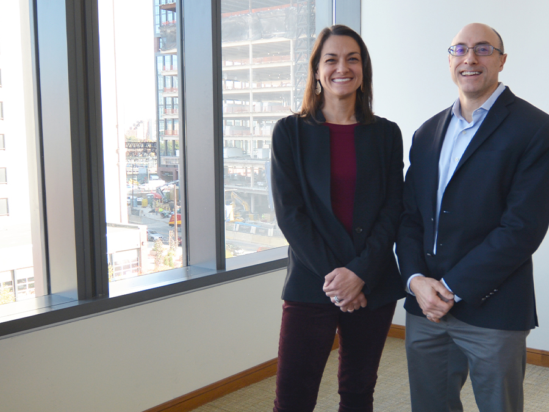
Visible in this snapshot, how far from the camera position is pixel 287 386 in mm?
1834

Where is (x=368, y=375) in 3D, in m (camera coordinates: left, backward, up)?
(-0.32, -1.86, -0.57)

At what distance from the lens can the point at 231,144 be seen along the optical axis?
10.8 feet

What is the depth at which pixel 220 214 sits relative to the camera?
300 cm

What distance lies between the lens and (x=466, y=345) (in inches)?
66.1

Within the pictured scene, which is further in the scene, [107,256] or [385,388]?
[385,388]

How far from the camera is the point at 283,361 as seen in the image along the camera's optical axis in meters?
1.84

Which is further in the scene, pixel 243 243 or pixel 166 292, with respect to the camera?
pixel 243 243

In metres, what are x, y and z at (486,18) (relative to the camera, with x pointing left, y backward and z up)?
(-1.33, -3.44, 1.18)

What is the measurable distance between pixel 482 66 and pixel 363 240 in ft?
2.12

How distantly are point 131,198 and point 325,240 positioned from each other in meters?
1.32

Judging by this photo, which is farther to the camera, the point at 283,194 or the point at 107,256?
the point at 107,256

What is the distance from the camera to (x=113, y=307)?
246 cm

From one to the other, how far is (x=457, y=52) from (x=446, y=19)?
2105 millimetres

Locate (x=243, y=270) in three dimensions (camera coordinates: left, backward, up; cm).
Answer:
(17, -309, -36)

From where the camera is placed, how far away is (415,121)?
3.81 m

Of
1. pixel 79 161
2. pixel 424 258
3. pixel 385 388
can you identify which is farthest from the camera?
pixel 385 388

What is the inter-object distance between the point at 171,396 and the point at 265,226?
1.29 m

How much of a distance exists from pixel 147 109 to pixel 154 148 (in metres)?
0.20

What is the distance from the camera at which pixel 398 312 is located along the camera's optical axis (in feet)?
13.0

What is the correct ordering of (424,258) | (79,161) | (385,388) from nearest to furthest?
(424,258) < (79,161) < (385,388)

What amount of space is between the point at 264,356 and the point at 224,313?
46cm

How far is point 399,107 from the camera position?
3882 mm
